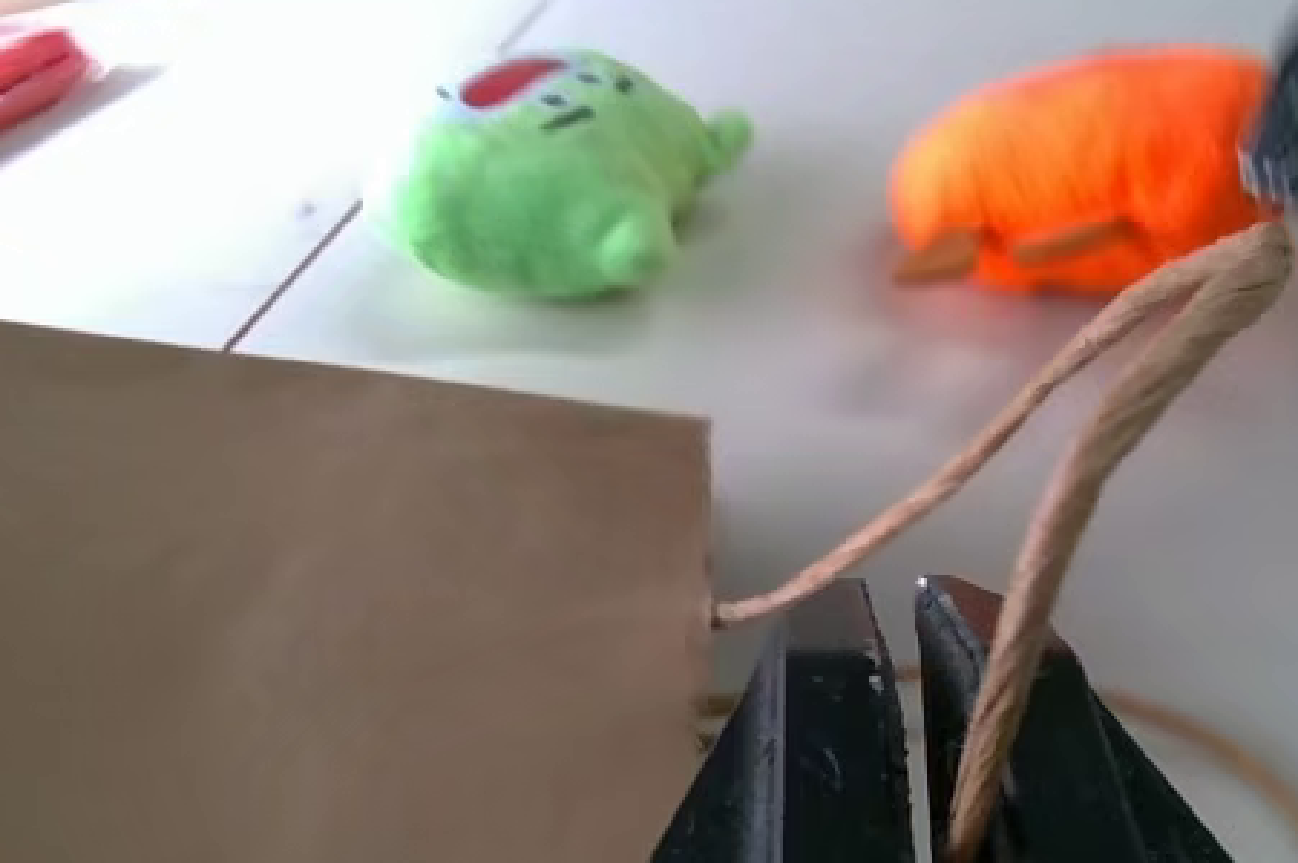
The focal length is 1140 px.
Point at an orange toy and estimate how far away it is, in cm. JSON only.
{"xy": [1086, 171], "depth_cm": 23.9}
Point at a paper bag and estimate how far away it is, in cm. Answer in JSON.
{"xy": [274, 680], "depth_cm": 15.4}
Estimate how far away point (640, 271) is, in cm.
28.0
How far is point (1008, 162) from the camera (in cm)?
25.0
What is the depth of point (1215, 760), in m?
0.174
